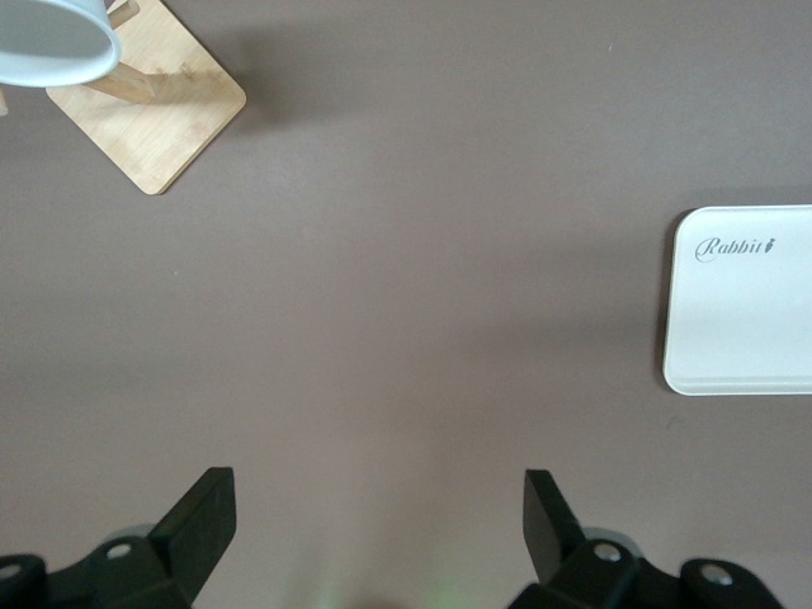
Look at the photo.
(1) In the wrist camera's image, what's the vertical gap between the cup and the gripper's pointing direction (cm)? Format: JSON Use signs: + is down.
Solution: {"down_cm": -22.0}
(2) Say whether the arm needs to shift left or right to align with the cup. Format: JSON
Solution: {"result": "left"}
(3) Could you estimate how far the cup is from the camera (cm)? Format: JSON
Solution: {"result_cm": 31.7}
